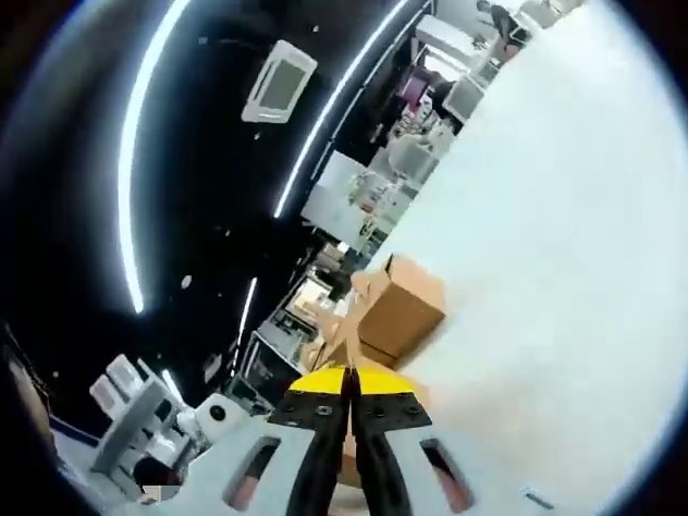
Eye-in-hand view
closer to camera (pixel 429,280 vs pixel 241,103) = pixel 429,280
pixel 498,196 camera depth (m) = 0.27
farther from lens, pixel 217,136 or pixel 237,182 = pixel 237,182
pixel 334,244 distance from lens (m) = 5.51
pixel 274,108 depth estimate (m) = 2.10
3D distance between pixel 237,182 and pixel 334,244 (m) = 3.11
